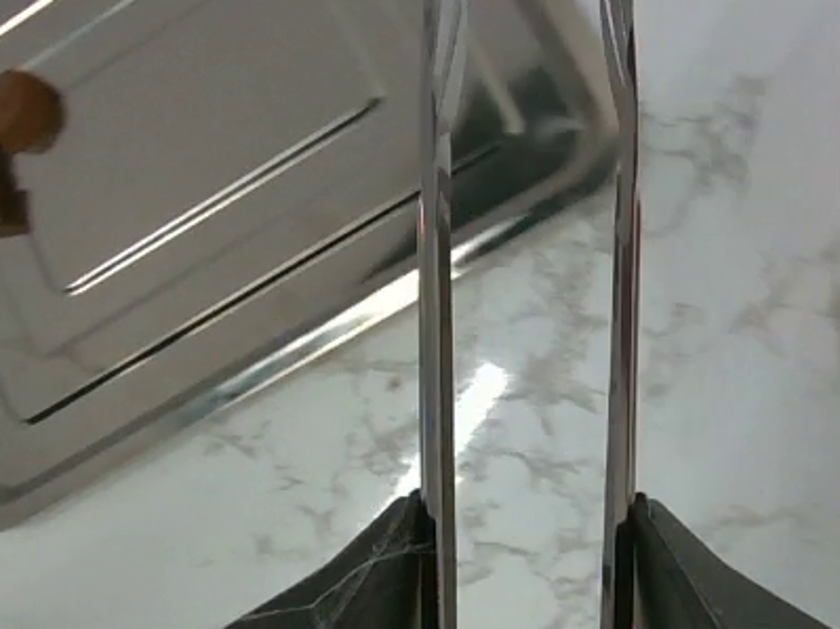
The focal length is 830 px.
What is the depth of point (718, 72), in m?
0.328
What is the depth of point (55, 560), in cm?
36.7
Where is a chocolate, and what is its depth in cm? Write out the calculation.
Location: (24, 108)
Endpoints: (4, 148), (41, 79)
Size in the image = sqrt((41 - 4)^2 + (148 - 79)^2) = 78 px
Actual size ≈ 3.5 cm
Depth = focal length * actual size / size in the image = 830 * 3.5 / 78 = 37.2 cm
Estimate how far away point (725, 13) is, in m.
0.328
